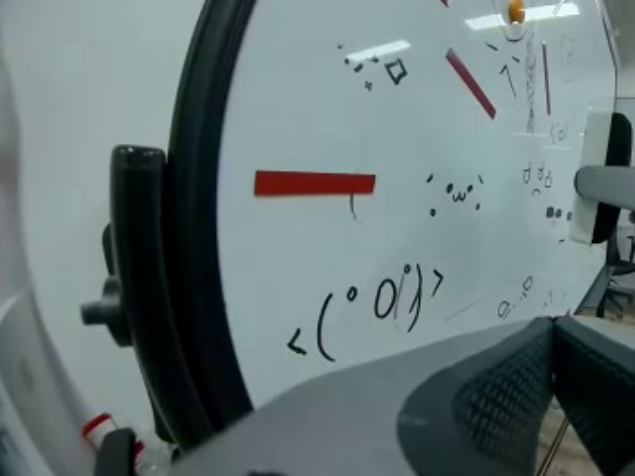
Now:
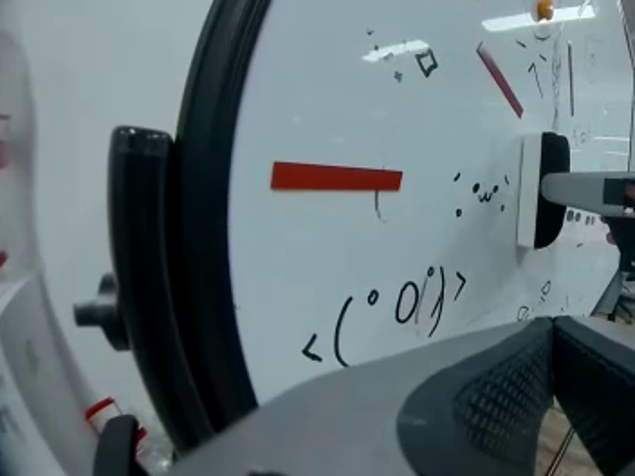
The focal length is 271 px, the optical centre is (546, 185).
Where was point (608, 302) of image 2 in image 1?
[595, 296]
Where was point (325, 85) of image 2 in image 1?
[300, 98]
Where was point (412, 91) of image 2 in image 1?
[382, 97]
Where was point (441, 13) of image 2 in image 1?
[408, 20]
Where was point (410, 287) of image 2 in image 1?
[388, 284]
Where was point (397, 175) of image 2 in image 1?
[371, 178]
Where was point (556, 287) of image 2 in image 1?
[538, 283]
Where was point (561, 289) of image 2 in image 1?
[544, 284]
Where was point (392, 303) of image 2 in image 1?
[371, 299]
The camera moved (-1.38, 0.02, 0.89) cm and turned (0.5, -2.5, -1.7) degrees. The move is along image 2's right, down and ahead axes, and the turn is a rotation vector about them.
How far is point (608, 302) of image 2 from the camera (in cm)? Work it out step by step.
Same point in image 1: (595, 296)
Lens distortion: too large to triangulate
Depth by eye ≈ 79.9 cm
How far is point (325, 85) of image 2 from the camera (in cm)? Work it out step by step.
Same point in image 1: (300, 98)
Lens distortion: too large to triangulate
Depth by eye ≈ 9.2 cm
